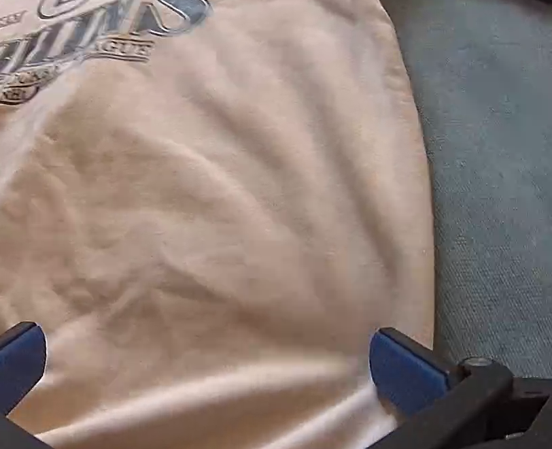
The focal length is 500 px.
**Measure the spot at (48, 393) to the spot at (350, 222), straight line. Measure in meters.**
0.127

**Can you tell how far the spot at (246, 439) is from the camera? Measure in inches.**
6.0

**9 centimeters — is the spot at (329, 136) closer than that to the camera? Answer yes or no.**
no

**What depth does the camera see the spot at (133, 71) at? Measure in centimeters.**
24.4

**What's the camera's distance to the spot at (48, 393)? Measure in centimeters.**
16.7

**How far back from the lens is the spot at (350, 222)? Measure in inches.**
7.1

